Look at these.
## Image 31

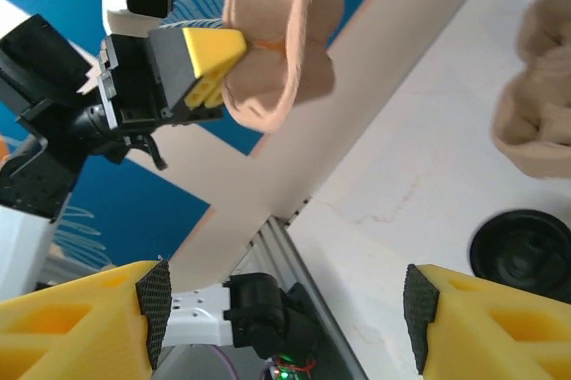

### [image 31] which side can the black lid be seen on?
right

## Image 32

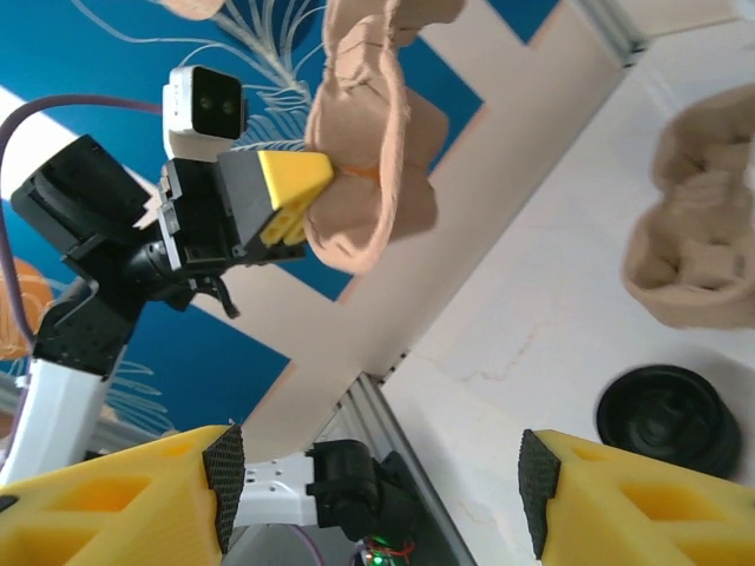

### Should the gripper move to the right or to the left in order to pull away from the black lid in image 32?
left

